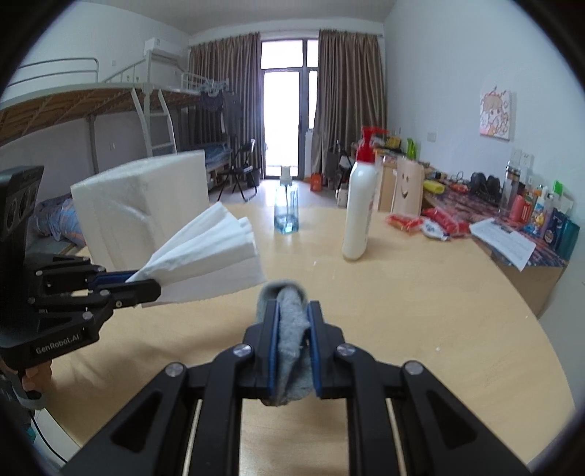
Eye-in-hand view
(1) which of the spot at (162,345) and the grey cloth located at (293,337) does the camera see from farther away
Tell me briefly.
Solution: The spot at (162,345) is the farther one.
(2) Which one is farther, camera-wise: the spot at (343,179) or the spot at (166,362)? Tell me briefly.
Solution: It would be the spot at (343,179).
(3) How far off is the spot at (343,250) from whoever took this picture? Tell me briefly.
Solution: I'd estimate 34 centimetres.
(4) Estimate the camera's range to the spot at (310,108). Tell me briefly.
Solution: I'd say 310 centimetres.
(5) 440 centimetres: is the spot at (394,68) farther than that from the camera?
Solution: No.
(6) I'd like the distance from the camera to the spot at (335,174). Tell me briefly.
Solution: The depth is 312 centimetres.
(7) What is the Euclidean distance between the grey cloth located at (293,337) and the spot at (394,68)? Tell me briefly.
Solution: Close to 354 centimetres.
